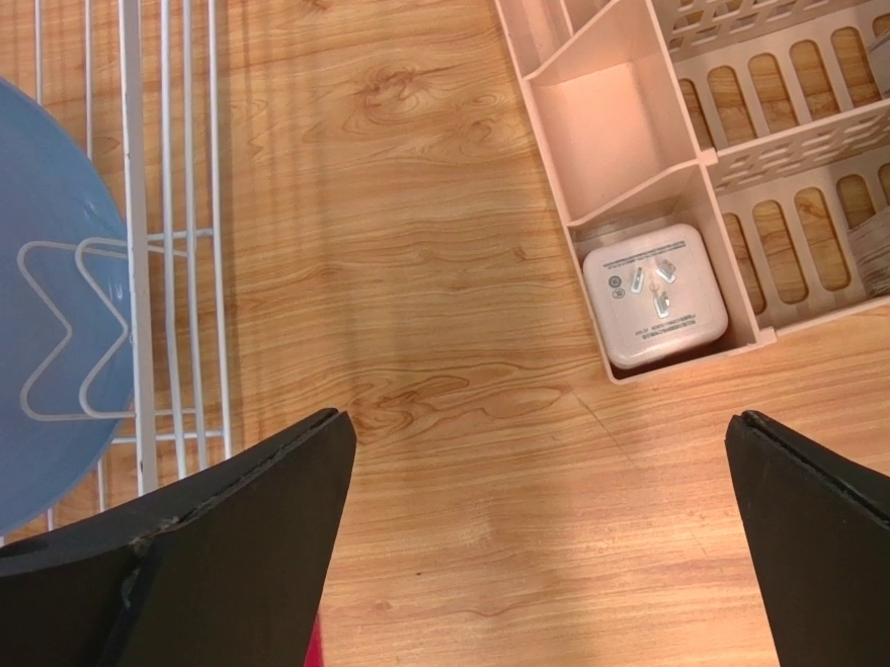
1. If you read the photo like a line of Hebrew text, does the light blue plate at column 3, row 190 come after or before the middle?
after
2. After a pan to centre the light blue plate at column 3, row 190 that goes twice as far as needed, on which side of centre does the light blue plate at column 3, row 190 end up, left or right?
right
